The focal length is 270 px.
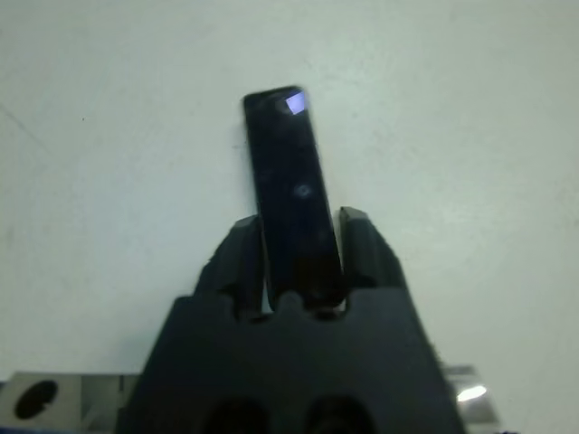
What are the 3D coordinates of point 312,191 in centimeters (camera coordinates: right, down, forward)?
(0.5, -1.6, 10.7)

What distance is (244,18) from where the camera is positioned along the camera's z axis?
140mm

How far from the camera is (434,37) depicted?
0.130 m

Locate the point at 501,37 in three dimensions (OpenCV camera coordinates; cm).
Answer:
(9.9, -9.5, 12.7)

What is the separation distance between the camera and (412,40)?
13.1 cm

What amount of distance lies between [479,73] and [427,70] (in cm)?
2.4

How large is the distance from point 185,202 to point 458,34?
0.156 m

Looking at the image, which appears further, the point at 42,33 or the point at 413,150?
the point at 42,33

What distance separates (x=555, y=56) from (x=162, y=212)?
20.4 centimetres

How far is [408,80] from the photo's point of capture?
12.8cm

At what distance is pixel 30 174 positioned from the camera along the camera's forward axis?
0.455 ft

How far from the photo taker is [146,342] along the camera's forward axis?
12.2 cm

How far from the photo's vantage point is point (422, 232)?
0.386 ft

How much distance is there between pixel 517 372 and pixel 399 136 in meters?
0.111

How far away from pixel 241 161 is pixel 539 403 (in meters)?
0.164

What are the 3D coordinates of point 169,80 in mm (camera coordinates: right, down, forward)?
(-67, -79, 139)

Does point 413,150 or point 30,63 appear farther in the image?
point 30,63

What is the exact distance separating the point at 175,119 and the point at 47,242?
0.090 meters

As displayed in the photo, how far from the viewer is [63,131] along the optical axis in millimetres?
140

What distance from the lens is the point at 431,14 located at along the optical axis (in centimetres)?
13.2
